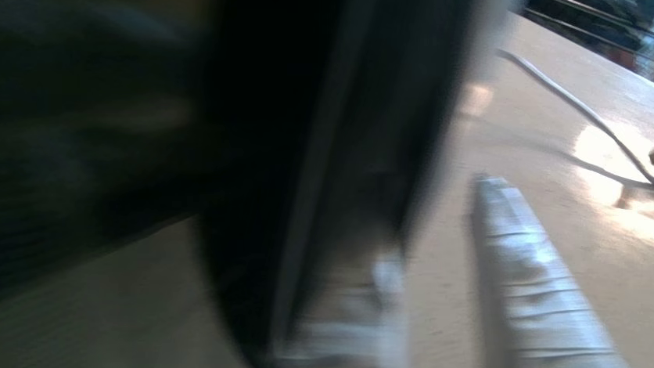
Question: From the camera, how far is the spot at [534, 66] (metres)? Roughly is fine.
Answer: 0.53 metres

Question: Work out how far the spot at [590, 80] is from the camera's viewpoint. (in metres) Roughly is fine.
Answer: 0.54 metres

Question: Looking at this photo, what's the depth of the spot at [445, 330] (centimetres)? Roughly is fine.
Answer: 28 centimetres

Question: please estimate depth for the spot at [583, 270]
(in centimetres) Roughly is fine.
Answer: 34 centimetres

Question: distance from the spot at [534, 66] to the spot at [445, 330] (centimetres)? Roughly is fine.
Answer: 36 centimetres

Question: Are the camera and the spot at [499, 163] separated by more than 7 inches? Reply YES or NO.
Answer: YES

